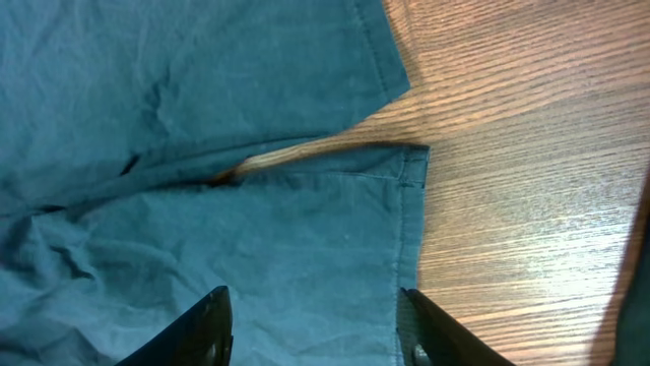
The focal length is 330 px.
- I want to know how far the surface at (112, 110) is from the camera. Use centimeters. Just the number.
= 21.0
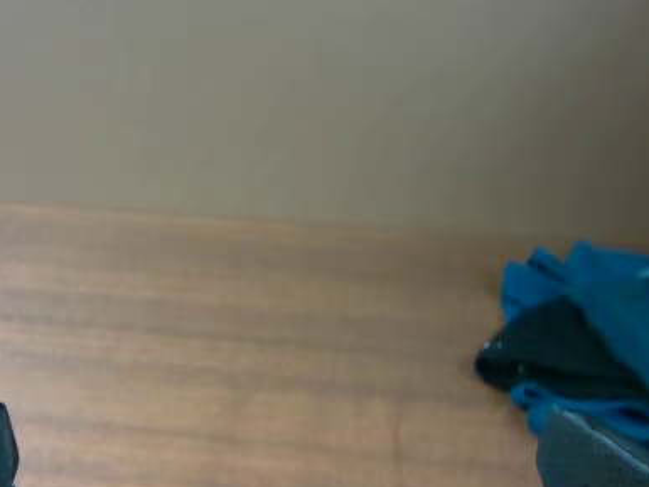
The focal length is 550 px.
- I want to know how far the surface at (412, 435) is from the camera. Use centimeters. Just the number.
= 35.3
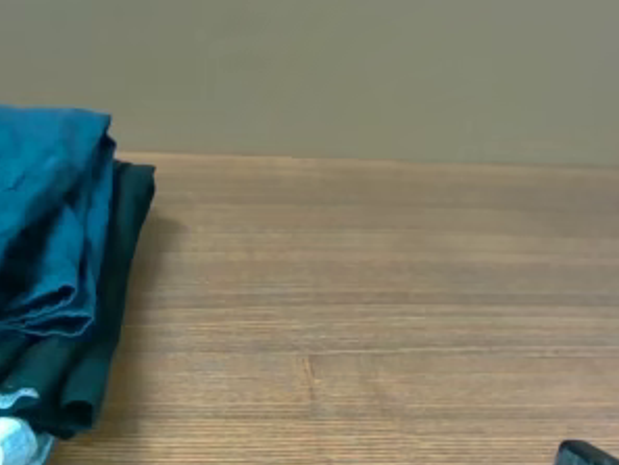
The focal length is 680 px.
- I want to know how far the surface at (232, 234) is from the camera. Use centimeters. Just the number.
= 49.4
